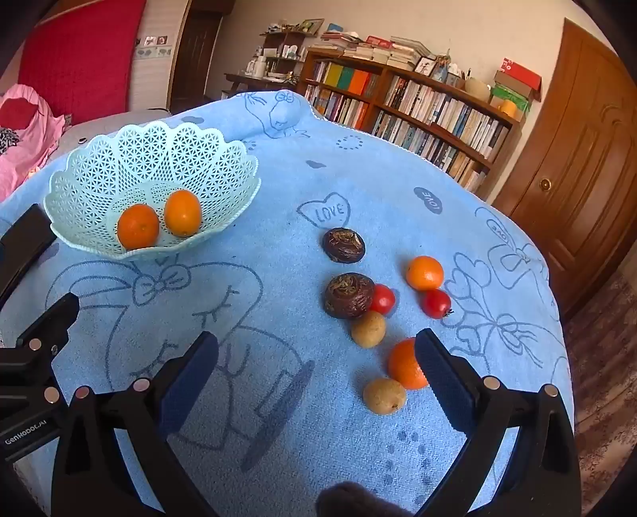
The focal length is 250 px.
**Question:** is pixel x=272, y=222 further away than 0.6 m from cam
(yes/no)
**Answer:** no

